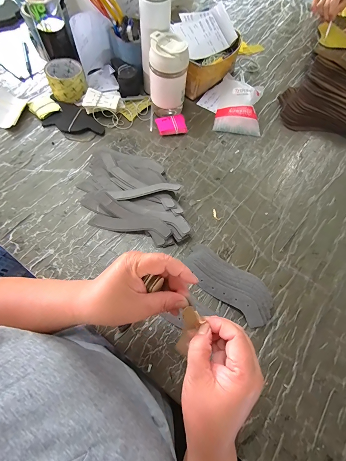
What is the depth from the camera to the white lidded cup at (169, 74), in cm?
53.6
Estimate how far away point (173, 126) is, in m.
0.565
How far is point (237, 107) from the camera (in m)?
0.581
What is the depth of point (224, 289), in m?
0.417
